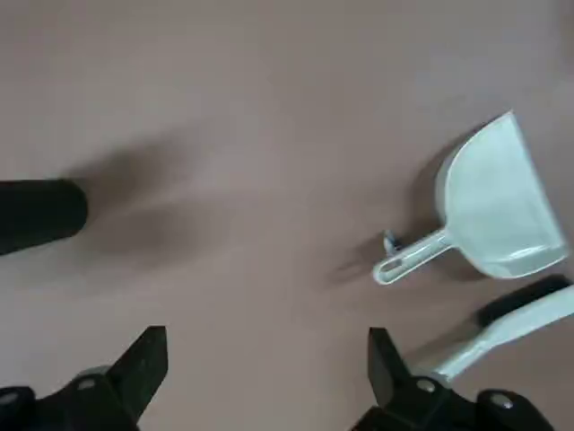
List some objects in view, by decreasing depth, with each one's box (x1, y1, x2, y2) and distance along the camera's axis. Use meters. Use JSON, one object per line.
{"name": "white dustpan", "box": [373, 112, 569, 285], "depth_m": 0.534}
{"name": "white brush", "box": [434, 286, 574, 381], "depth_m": 0.496}
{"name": "black cylinder", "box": [0, 180, 88, 254], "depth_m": 0.439}

